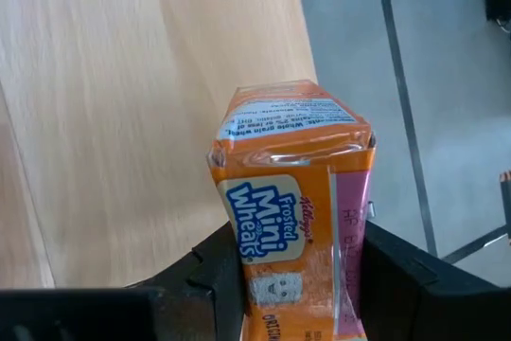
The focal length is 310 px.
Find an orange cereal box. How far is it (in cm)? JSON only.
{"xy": [290, 155], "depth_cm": 6.8}
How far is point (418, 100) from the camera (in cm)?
175.4
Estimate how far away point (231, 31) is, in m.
0.21
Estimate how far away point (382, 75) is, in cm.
163.4
